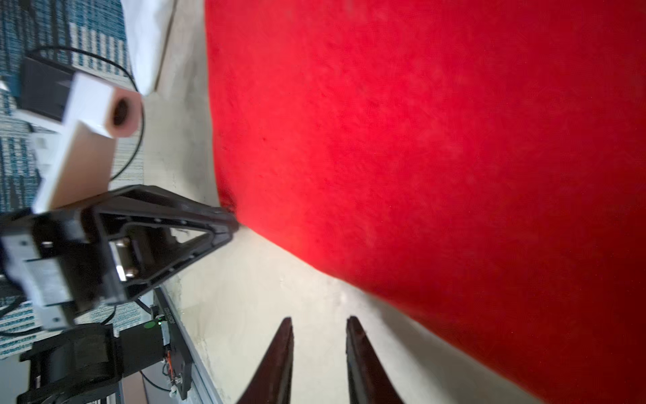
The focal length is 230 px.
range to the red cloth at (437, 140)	73 mm
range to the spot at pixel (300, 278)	137 mm
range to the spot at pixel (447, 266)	77 mm
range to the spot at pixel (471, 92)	65 mm
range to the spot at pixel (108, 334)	331 mm
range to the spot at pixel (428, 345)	87 mm
